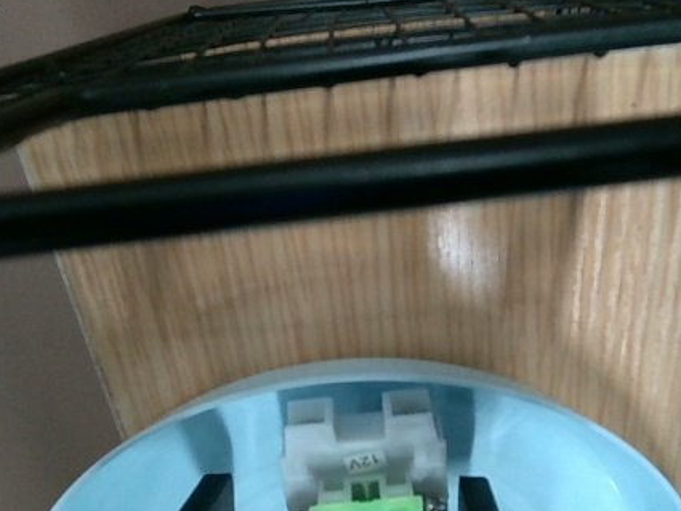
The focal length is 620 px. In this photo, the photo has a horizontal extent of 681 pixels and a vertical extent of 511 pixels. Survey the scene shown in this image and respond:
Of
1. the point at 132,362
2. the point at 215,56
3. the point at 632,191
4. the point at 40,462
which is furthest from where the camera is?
the point at 40,462

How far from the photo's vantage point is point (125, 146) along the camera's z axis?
0.129 metres

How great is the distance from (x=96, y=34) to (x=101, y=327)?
17.2 cm

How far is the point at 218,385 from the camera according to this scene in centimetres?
15.4

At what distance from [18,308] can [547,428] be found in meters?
0.278

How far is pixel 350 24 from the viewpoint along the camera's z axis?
0.157 meters

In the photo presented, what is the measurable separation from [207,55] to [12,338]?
0.886 feet

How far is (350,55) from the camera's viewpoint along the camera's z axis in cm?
8.6

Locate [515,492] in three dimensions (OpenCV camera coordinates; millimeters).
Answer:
(47, 64, 161)

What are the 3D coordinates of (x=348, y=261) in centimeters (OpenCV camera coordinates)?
(0.2, 0.2, 14.0)

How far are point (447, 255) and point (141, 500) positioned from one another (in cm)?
9.7

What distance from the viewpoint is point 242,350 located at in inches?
5.90

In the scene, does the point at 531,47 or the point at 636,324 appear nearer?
the point at 531,47

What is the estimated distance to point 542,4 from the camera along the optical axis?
0.566ft

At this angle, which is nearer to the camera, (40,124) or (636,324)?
(40,124)

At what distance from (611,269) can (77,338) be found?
0.915 ft

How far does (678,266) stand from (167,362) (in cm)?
12.3

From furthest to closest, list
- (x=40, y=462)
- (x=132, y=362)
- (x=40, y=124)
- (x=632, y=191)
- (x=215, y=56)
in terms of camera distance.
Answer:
(x=40, y=462), (x=132, y=362), (x=632, y=191), (x=215, y=56), (x=40, y=124)

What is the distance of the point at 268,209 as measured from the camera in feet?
0.146

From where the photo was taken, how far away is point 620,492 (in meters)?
0.152

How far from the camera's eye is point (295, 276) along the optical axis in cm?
14.2

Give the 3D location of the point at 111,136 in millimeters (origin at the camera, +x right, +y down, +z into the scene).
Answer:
(-45, -23, 128)

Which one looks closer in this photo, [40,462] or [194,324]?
[194,324]
